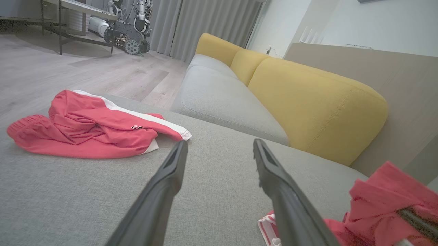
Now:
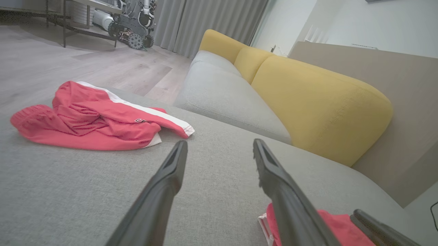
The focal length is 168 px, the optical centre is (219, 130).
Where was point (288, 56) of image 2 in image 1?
[284, 58]
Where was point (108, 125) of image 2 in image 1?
[104, 132]
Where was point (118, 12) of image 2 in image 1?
[113, 18]
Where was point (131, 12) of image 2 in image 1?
[126, 18]
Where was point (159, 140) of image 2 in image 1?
[156, 147]
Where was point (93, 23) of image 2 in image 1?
[89, 30]
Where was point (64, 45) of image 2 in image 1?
[60, 52]
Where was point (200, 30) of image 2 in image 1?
[195, 34]
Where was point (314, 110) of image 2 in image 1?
[311, 111]
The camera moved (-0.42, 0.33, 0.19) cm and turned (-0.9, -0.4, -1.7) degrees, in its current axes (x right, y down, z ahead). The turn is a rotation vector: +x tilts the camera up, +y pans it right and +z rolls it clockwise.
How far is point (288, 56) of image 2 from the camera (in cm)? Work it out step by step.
Same point in image 1: (284, 58)
Lens distortion: small
With the camera's turn undone = (284, 58) rotated by (0.9, 0.4, 1.7) degrees = (288, 57)
Disparity in y = 57 - 56 = 1 px, too small to triangulate
Estimated depth ≈ 180.5 cm
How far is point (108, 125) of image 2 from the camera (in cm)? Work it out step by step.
Same point in image 1: (104, 132)
Lens distortion: small
With the camera's turn undone = (104, 132) rotated by (0.9, 0.4, 1.7) degrees = (106, 126)
Disparity in x = 106 - 108 = -2 px, too small to triangulate
Estimated depth ≈ 28.5 cm
